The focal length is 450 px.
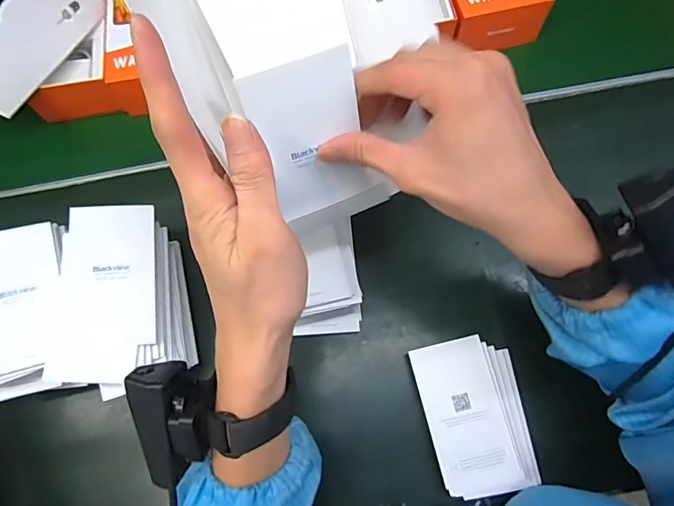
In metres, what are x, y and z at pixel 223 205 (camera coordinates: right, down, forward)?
(-0.055, -0.023, 0.221)

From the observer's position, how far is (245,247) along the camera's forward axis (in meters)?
0.215

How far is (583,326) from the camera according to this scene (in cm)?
29.8

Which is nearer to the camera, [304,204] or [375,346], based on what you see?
[304,204]

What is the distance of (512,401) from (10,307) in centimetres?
43.6

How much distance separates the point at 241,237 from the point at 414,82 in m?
0.122

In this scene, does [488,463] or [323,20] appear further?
[488,463]

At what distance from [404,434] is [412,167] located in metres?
0.266

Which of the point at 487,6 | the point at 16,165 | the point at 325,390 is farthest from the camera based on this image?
the point at 16,165

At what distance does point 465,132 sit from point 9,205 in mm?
475

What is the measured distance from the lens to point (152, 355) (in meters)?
0.357

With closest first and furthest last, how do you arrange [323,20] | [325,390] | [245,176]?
[245,176]
[323,20]
[325,390]

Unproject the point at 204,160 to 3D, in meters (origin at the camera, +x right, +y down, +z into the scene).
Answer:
(-0.063, -0.044, 0.217)

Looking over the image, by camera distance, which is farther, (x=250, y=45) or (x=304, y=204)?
(x=304, y=204)

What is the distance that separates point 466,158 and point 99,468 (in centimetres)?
40.9

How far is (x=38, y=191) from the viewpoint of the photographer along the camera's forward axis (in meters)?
0.480

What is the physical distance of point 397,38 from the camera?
30.3 cm

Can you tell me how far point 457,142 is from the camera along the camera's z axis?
23.9 centimetres

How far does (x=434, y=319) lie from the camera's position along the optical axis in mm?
444

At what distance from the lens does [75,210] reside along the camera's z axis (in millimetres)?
380

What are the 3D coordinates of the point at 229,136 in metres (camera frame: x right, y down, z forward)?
(-0.052, -0.056, 0.219)

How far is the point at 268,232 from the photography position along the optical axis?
215 millimetres

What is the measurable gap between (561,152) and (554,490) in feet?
1.088
